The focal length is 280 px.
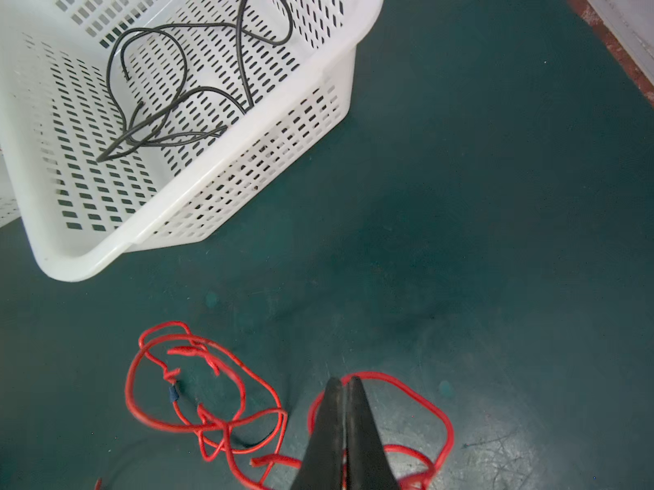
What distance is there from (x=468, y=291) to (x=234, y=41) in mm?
334

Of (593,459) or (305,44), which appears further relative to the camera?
(305,44)

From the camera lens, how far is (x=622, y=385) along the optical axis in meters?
0.164

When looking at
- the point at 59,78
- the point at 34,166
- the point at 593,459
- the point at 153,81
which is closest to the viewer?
the point at 593,459

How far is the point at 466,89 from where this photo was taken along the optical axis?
22.4cm

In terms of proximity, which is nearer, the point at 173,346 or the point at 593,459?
the point at 593,459

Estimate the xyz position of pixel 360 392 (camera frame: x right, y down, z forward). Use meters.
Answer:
(0.011, 0.042, 0.085)

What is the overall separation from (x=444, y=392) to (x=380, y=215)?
132 mm

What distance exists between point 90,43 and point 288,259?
0.348 m

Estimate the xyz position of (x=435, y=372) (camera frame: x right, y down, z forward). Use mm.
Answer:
(79, 86, 198)

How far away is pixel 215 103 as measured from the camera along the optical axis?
0.295 metres

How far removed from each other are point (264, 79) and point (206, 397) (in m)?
0.287

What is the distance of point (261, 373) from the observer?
238 mm

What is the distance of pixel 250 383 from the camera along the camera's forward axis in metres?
0.239

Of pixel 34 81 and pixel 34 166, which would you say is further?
pixel 34 81

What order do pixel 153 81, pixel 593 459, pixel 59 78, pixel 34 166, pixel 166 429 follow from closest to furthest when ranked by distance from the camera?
pixel 593 459 → pixel 34 166 → pixel 166 429 → pixel 59 78 → pixel 153 81

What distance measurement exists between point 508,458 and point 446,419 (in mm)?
42

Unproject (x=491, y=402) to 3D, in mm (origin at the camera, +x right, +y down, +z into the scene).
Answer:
(113, 101, 184)

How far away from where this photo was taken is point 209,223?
24.5 cm

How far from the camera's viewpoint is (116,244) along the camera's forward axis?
16.5 cm

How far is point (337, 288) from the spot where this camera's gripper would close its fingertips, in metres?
0.135

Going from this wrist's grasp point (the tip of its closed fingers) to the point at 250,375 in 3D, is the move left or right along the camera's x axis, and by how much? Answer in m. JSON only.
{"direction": "left", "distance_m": 0.068}

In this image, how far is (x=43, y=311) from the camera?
1.056ft

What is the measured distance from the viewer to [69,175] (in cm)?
22.2

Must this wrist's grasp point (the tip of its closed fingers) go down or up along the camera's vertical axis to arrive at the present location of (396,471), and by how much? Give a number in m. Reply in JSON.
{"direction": "down", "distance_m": 0.102}

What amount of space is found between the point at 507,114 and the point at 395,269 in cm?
14.8

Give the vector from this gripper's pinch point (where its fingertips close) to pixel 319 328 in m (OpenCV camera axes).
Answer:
(-0.010, 0.016, 0.133)
